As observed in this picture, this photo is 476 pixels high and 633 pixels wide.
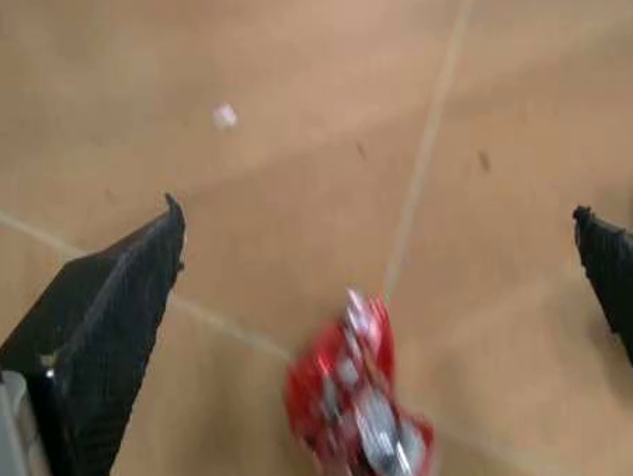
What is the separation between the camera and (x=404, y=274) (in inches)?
10.76

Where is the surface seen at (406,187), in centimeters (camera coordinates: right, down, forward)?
(6.1, -2.6, 30.5)

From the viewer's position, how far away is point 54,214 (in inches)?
11.98

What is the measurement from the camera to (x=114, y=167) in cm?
32.4

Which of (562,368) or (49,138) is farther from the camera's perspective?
(49,138)

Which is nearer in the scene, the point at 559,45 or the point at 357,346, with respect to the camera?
the point at 357,346

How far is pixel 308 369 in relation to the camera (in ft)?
0.744

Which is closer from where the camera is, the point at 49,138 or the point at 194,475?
the point at 194,475

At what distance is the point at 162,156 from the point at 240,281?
0.105 meters

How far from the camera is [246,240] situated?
0.289 m

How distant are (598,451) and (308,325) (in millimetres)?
154

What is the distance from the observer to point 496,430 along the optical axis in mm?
227

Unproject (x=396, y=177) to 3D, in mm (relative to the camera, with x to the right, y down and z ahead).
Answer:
(55, -31, 310)

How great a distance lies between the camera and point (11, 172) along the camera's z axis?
12.78 inches

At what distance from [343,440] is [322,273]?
90mm

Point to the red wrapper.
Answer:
[362,416]

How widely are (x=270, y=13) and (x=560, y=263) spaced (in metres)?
0.288

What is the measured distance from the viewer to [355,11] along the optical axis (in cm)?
40.9
